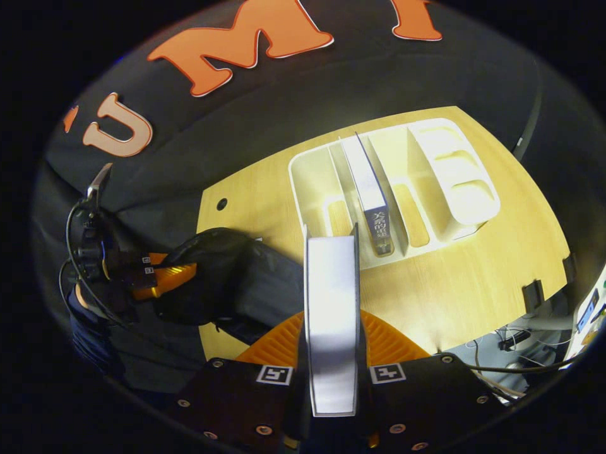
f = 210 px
> If I'm looking through this camera, how far away is the surface at [185, 283]?
A. 0.30 meters
B. 0.14 meters
A.
> Depth reading at the surface at [465, 178]?
A. 0.24 meters
B. 0.16 meters
C. 0.10 meters
A.
> Depth-wise, how much farther is the surface at [158, 188] than the surface at [259, 234]?
A. 0.49 meters
B. 0.26 meters
C. 0.14 meters
D. 0.07 meters
C.
> For the surface at [415, 330] and the surface at [316, 304], whose distance to the camera is larger?
A. the surface at [316, 304]
B. the surface at [415, 330]
B.
> what is distance of the surface at [197, 284] to the camera
A. 0.09 meters
B. 0.33 meters
C. 0.17 meters
B.
